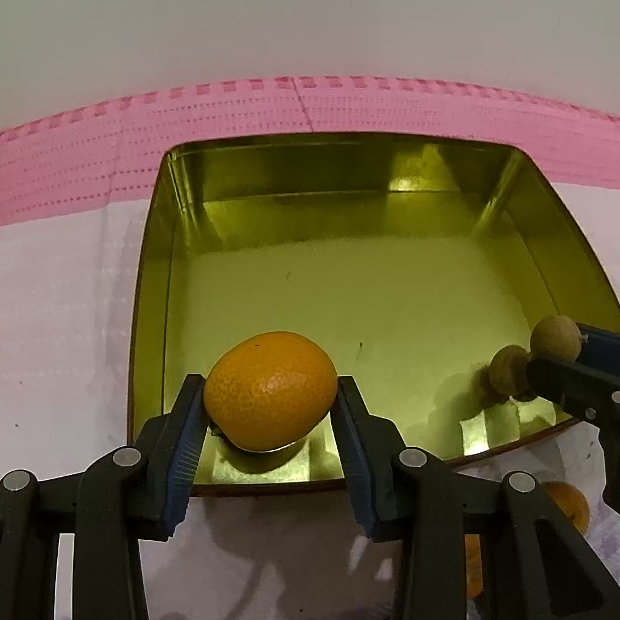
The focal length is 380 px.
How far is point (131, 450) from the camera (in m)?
0.079
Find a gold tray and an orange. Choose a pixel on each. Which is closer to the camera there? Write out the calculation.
Gold tray: pixel (414, 257), depth ≈ 21.5 cm
Orange: pixel (274, 385), depth ≈ 10.0 cm
Compare the depths: 10.0 < 21.5
Closer to the camera: orange
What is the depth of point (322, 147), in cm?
21.1
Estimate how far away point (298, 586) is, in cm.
12.2
